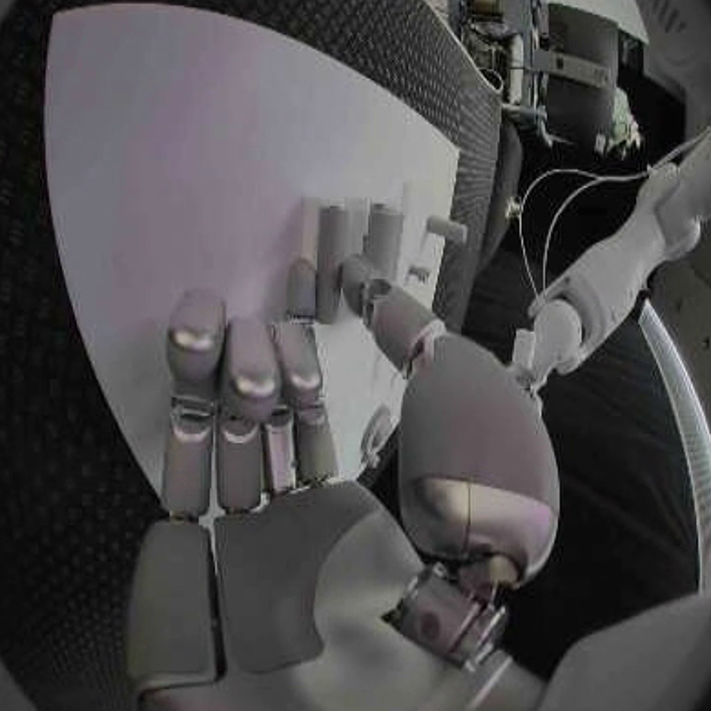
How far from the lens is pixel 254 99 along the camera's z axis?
7.8 centimetres

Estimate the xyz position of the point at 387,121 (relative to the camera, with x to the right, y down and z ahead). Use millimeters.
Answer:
(26, -137, 148)

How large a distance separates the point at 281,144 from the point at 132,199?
0.071 m

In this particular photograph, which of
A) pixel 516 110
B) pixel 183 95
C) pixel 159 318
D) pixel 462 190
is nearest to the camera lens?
pixel 183 95

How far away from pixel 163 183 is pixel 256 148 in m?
0.043

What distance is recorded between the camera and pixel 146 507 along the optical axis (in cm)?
9.9

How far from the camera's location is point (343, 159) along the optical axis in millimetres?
132

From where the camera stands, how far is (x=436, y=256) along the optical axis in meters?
0.313

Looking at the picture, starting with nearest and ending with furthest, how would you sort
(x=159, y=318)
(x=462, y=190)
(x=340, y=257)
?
(x=159, y=318) → (x=340, y=257) → (x=462, y=190)

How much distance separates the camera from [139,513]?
96 mm

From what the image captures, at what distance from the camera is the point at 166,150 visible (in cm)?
6.0

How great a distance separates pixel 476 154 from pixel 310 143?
391 millimetres

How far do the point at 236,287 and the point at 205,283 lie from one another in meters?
0.017

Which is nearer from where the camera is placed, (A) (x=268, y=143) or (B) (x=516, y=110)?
(A) (x=268, y=143)

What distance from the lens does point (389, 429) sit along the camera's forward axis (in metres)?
0.351

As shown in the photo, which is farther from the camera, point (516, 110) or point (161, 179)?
point (516, 110)

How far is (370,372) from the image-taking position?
0.877ft

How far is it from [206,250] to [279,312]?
54mm

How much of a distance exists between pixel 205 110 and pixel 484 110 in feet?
1.574

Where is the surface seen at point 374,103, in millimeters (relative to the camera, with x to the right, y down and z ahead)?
(15, -137, 132)

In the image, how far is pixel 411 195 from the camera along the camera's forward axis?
19.8 centimetres

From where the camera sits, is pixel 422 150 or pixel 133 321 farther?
pixel 422 150

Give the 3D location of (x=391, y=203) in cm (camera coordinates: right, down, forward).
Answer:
(3.0, -10.0, 18.6)
